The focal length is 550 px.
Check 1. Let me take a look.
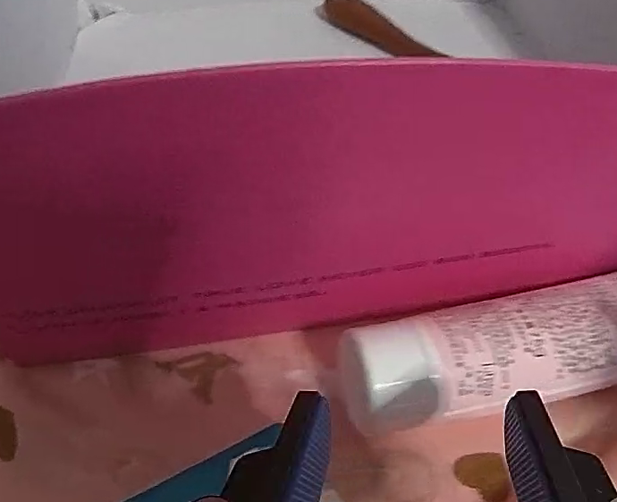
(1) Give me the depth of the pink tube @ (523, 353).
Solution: Approx. 15.6 centimetres
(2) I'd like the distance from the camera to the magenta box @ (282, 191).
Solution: Approx. 13.4 centimetres
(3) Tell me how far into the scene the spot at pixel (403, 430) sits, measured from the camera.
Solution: Approx. 15.4 centimetres
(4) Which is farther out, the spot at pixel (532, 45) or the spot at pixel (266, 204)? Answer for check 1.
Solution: The spot at pixel (532, 45)
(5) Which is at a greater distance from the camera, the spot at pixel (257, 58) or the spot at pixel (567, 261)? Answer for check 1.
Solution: The spot at pixel (257, 58)
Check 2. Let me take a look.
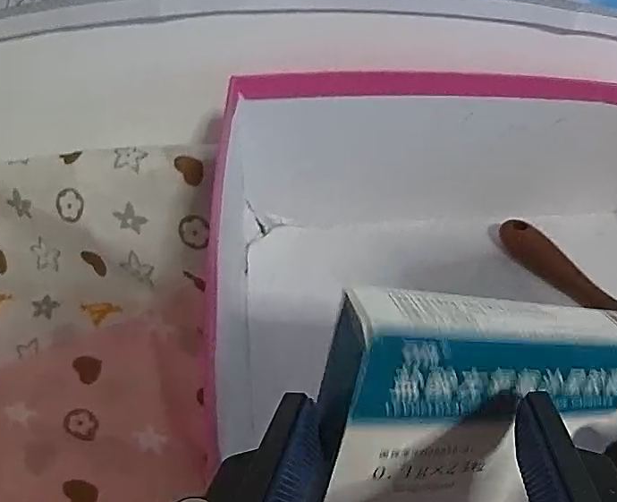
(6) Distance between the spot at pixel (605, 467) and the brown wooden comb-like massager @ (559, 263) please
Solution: Approx. 24.1 centimetres
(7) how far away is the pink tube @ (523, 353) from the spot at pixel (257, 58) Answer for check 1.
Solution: Approx. 21.5 centimetres
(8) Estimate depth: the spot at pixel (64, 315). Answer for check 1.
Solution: Approx. 15.8 centimetres
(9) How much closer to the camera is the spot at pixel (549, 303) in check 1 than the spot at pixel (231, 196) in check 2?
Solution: 7.3 centimetres
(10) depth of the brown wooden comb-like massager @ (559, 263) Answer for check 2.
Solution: Approx. 30.1 centimetres
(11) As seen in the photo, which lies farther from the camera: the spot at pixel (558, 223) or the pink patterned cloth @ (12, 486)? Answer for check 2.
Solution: The spot at pixel (558, 223)
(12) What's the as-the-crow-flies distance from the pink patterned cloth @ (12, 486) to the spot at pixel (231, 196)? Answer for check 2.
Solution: Approx. 17.7 centimetres
